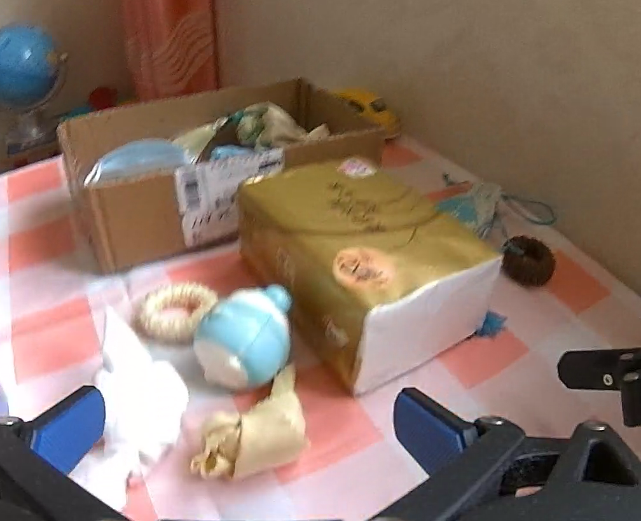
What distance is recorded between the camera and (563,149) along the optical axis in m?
0.358

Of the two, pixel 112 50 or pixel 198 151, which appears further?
pixel 112 50

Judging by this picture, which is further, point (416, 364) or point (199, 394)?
point (416, 364)

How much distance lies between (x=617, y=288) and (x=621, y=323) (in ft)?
0.144

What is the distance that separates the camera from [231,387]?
22.0 cm

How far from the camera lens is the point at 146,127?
37.6 cm

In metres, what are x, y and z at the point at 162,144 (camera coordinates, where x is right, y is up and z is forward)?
(-0.107, 0.081, 0.308)

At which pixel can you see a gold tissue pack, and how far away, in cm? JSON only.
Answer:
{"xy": [357, 259], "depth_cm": 22.5}

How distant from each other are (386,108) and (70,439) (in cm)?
50.3

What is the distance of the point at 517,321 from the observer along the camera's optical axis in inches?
11.18

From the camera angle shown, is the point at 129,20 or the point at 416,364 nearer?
the point at 416,364

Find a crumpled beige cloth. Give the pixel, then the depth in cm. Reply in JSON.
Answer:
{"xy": [248, 435], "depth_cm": 18.0}

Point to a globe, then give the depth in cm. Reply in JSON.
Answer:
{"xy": [21, 68], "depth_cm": 81.3}

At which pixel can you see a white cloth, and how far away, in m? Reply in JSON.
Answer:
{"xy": [142, 413], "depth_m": 0.182}

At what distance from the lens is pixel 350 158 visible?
313 mm

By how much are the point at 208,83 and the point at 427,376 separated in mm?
824

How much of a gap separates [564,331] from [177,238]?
0.863 feet

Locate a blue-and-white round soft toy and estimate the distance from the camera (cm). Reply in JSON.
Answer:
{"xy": [247, 342], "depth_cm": 20.9}

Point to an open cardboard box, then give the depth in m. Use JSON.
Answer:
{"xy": [154, 215], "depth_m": 0.284}

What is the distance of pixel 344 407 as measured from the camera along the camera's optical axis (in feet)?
0.751

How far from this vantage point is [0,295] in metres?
0.275

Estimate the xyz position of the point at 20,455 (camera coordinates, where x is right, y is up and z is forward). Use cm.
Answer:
(-5.4, -3.6, 6.9)

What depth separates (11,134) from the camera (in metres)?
0.955
